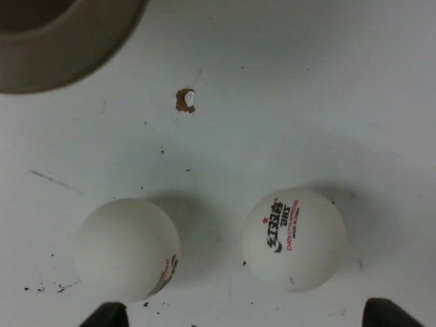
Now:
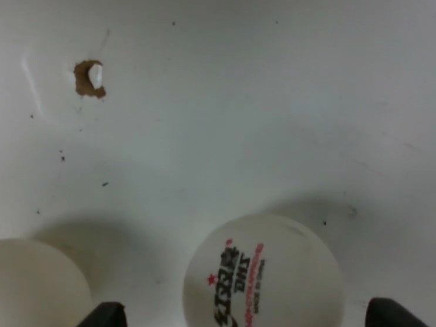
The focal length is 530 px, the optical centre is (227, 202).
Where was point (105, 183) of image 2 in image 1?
[188, 169]
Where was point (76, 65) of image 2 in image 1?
[178, 91]
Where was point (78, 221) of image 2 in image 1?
[168, 194]
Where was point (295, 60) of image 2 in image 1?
[317, 93]
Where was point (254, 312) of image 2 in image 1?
[293, 238]
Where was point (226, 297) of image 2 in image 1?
[275, 229]
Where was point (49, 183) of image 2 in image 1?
[151, 168]
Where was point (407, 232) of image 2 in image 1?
[390, 211]
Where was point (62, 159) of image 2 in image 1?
[162, 152]
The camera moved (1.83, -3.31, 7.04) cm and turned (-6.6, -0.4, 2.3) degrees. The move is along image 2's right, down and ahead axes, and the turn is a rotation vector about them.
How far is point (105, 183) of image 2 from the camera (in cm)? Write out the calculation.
Match in image 1: (188, 169)
Lens distortion: small
With the camera's turn undone = (188, 169) rotated by (6.6, 0.4, -2.3) degrees = (189, 109)
Shift in x = 189 − 105 = 84 px
Pixels from centre = 189 − 227 = -38 px
Depth = (focal length × move right − pixels from centre × move ahead) / shift = (530 × 1.83 − (-38) × 7.04) / 84 = (969.9 − (-267.52)) / 84 = 1237.42 / 84 = 14.7 cm
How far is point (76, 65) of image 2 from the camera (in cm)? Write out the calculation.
Match in image 1: (178, 91)
Lens distortion: small
With the camera's turn undone = (178, 91) rotated by (6.6, 0.4, -2.3) degrees = (174, 28)
Shift in x = 174 − 76 = 98 px
Pixels from centre = 174 − 227 = -53 px
Depth = (focal length × move right − pixels from centre × move ahead) / shift = (530 × 1.83 − (-53) × 7.04) / 98 = (969.9 − (-373.12)) / 98 = 1343.02 / 98 = 13.7 cm
